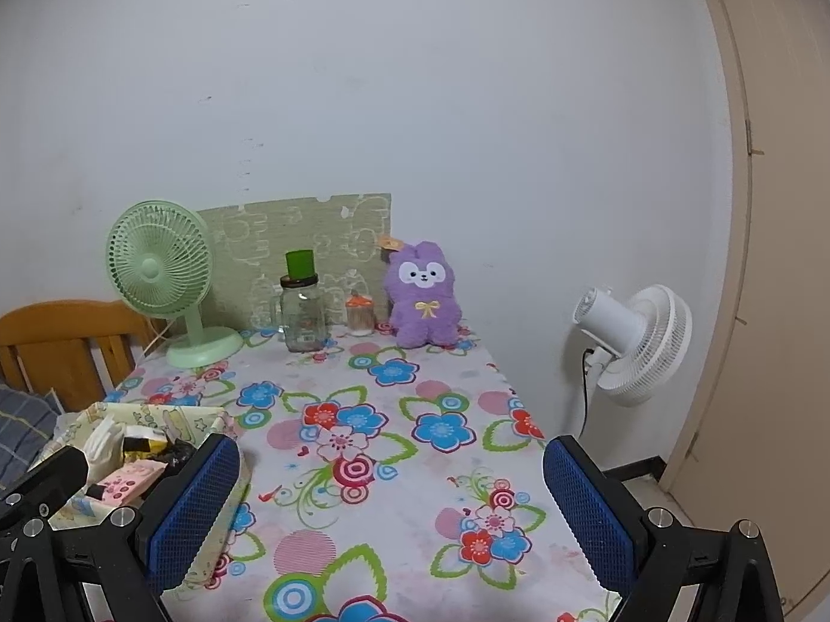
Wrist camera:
Which one is closer up, the green desk fan or the purple plush toy?
a. the green desk fan
b. the purple plush toy
Answer: a
How wide is the purple plush toy from the gripper's point of view?
a. 19.5cm
b. 12.1cm
Answer: b
Could you tell me how far apart the green desk fan located at x=159, y=256 and the purple plush toy located at x=417, y=283 really are?
a. 46.6cm
b. 32.0cm
c. 22.0cm
Answer: a
